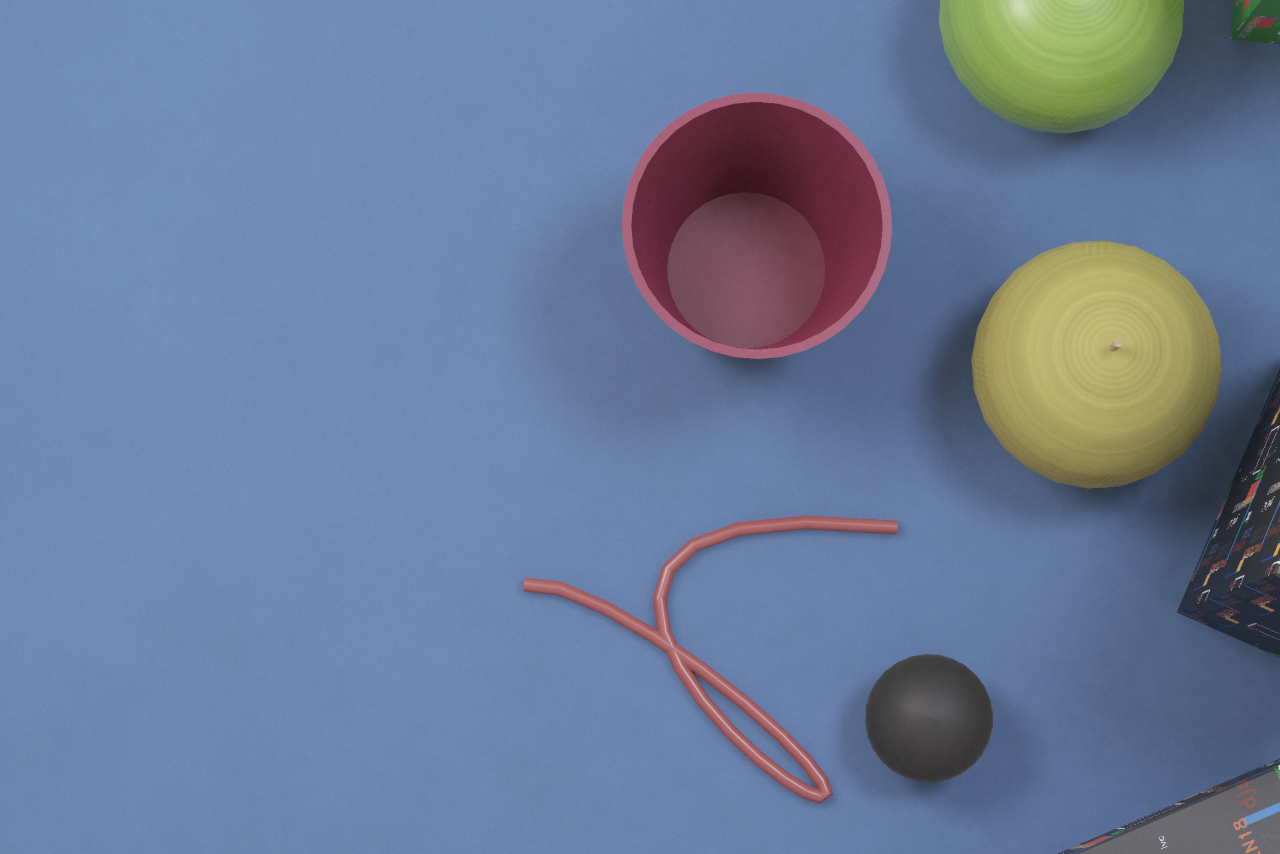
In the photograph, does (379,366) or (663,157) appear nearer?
(663,157)

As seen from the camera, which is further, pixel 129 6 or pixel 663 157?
pixel 129 6

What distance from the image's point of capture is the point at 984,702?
1.10m

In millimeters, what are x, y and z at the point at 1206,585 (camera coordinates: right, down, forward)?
(187, 52, 1097)

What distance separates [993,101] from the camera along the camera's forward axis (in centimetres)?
111.7

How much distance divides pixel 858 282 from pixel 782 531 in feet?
0.34

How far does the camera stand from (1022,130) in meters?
1.16

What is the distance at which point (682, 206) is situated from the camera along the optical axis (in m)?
1.14

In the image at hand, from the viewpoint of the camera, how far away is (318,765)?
44.56 inches

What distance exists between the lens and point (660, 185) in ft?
3.60

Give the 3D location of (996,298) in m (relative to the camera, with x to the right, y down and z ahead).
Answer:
(0.118, -0.043, 1.105)

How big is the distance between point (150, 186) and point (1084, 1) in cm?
32.7

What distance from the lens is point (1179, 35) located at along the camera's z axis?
111.8 centimetres

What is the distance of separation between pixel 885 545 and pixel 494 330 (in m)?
0.15

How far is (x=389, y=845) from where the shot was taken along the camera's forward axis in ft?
3.70

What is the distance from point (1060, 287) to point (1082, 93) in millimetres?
67

